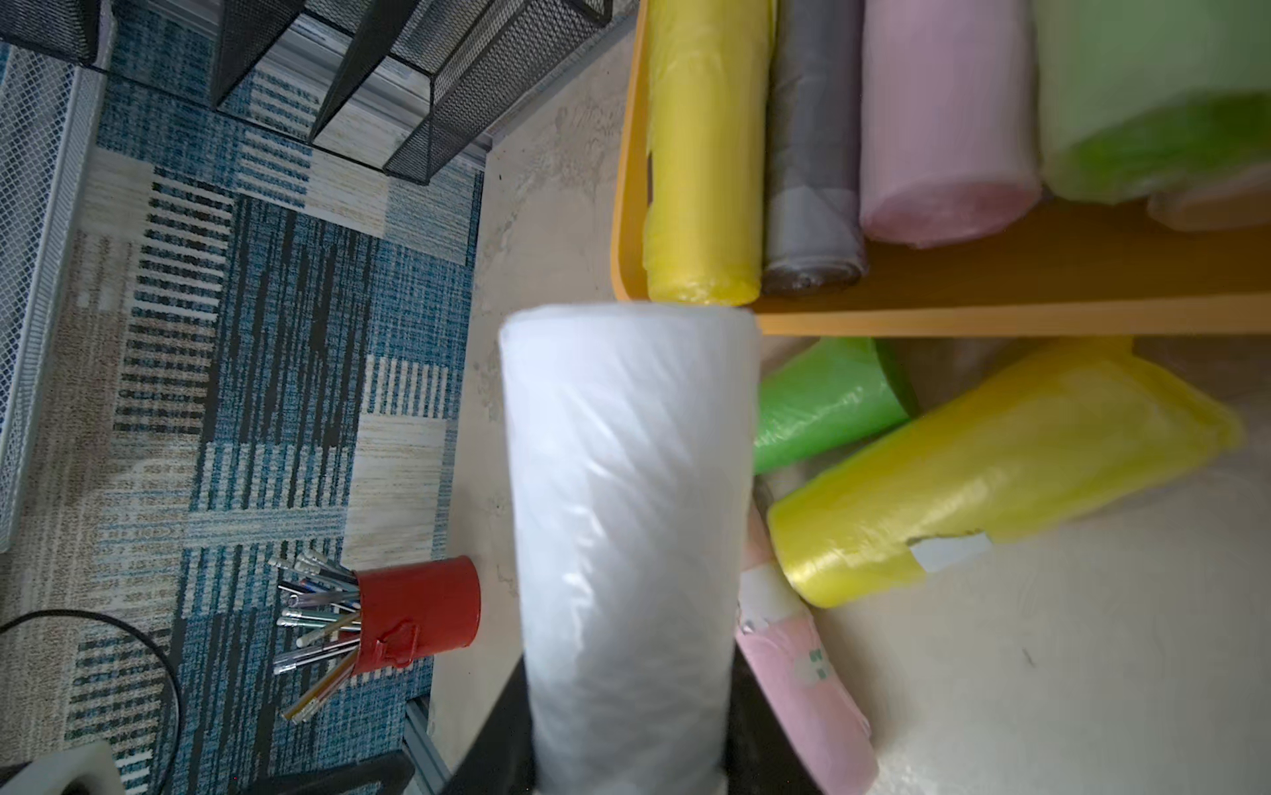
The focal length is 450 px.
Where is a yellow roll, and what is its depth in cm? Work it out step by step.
Position in the image: (708, 37)
Endpoints: (648, 150), (763, 152)
Size in pixels = √((763 − 648)² + (152 − 150)²) = 115 px
Actual size ≈ 4.4 cm
Distance from the camera = focal length × actual size ÷ size in pixels = 450 × 4.4 ÷ 115 = 17.2 cm
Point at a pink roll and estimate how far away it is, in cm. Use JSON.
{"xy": [950, 183], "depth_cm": 13.3}
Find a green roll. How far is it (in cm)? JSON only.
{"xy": [836, 395], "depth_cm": 19.5}
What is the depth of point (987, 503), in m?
0.149
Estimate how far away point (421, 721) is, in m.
0.580
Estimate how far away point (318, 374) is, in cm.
53.8
